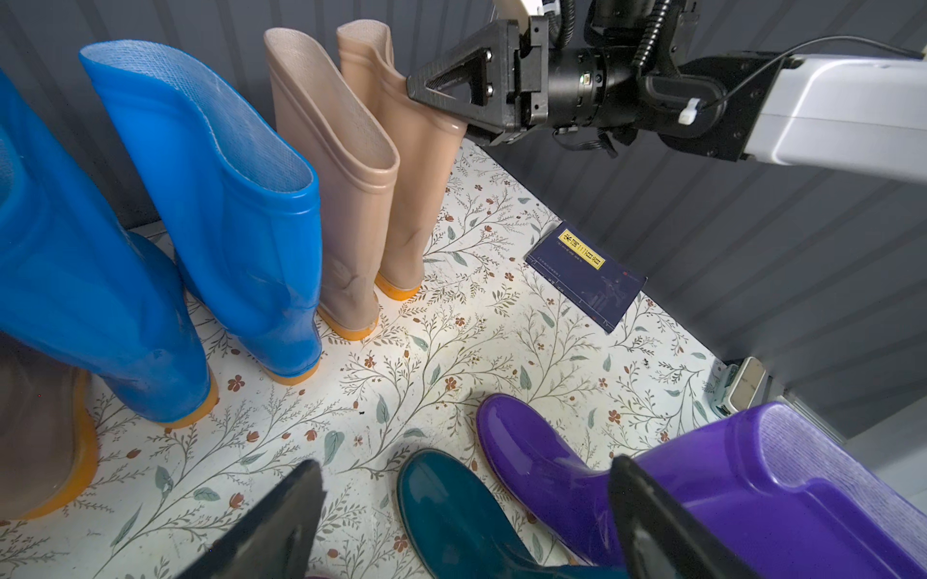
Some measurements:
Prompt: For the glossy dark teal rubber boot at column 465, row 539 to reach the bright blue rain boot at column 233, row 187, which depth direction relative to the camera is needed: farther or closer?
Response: closer

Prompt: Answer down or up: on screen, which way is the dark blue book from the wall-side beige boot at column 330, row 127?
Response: down

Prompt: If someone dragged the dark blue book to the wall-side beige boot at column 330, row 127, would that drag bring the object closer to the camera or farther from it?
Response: closer

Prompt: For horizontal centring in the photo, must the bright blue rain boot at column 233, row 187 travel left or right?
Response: right

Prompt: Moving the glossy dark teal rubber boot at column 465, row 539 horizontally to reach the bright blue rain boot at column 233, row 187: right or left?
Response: left

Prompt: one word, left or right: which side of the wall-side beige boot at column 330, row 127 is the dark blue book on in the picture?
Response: right

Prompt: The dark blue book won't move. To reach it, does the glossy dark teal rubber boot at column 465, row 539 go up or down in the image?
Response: up

